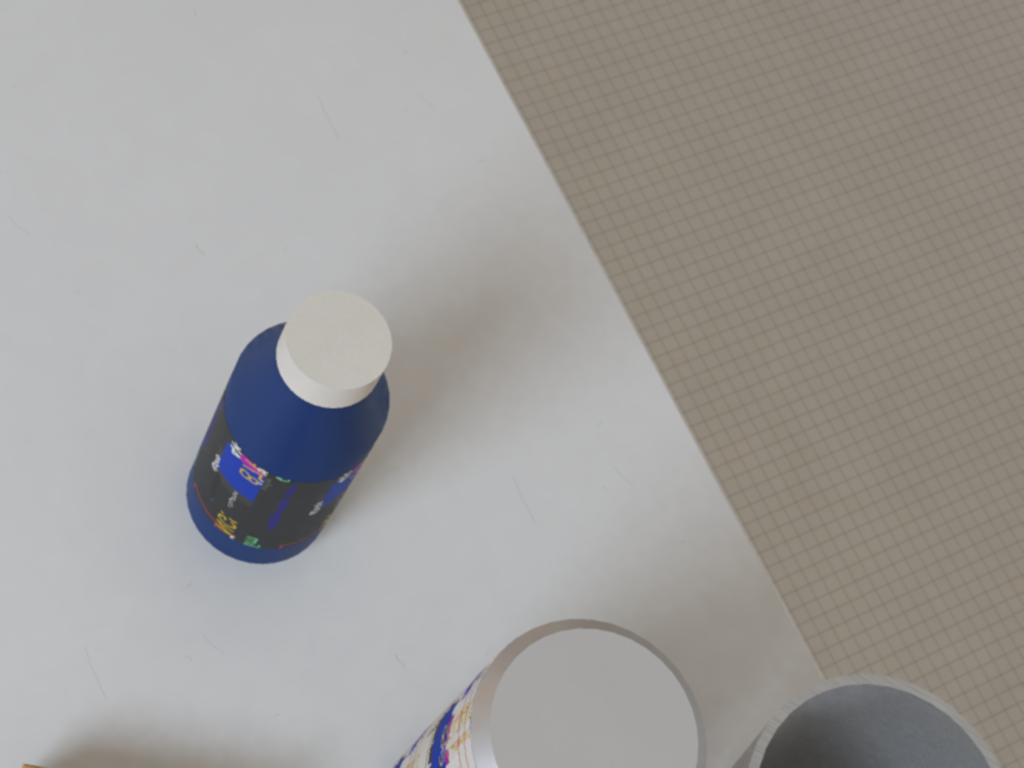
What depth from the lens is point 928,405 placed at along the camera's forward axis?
177.1 cm

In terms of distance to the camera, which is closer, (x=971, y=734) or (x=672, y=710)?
(x=672, y=710)

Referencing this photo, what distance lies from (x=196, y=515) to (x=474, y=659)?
0.10m

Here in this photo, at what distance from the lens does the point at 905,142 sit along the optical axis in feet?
6.13

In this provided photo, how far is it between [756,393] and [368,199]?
3.223ft

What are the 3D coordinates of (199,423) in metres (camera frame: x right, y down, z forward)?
(-0.101, 0.013, 0.729)

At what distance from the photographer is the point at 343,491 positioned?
2.233 ft

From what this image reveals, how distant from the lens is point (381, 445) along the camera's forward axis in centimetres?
74.4

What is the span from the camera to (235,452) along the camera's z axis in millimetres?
654

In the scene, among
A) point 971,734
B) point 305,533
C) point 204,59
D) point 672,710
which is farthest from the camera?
point 204,59

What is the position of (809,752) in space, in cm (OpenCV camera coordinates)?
(9.2, 11.3, 69.0)

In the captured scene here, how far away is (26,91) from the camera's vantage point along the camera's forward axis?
0.76 meters

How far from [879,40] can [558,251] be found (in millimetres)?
1177

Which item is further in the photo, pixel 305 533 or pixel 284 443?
pixel 305 533

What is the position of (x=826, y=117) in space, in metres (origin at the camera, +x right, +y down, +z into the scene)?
(0.260, -0.221, 1.857)

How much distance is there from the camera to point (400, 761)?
0.68 m

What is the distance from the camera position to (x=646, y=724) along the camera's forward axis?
598mm

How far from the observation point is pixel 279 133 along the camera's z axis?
78.1 centimetres

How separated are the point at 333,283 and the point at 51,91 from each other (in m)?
0.12

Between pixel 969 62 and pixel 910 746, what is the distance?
52.77 inches

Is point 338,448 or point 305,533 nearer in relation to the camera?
point 338,448

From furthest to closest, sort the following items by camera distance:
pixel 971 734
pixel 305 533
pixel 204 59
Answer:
pixel 204 59
pixel 305 533
pixel 971 734

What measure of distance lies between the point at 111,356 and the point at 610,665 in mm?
219
